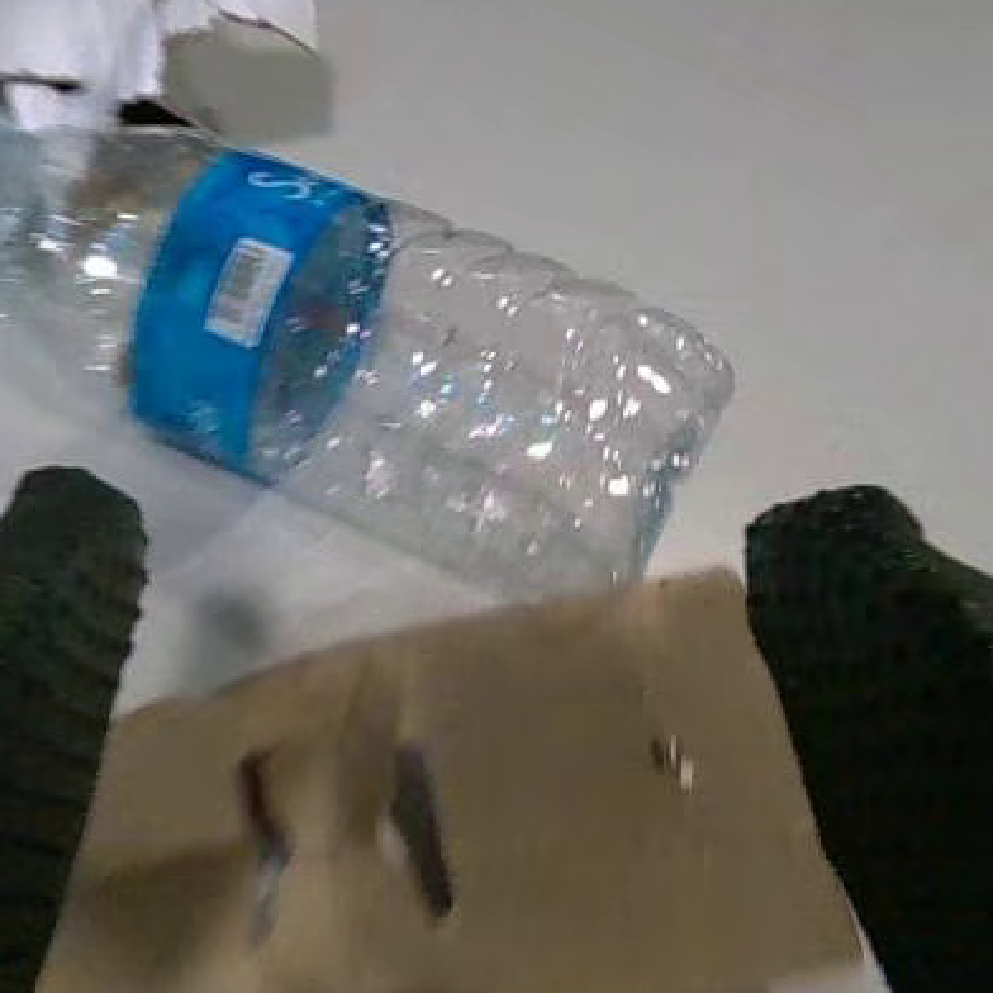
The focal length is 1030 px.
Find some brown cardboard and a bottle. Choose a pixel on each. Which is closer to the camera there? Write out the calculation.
Brown cardboard: at (629, 844), depth: about 13.2 cm
Bottle: at (477, 401), depth: about 16.4 cm
Depths: 13.2 < 16.4
Closer to the camera: brown cardboard
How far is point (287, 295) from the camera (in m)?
0.156
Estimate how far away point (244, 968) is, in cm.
11.8
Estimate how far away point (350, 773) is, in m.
0.134
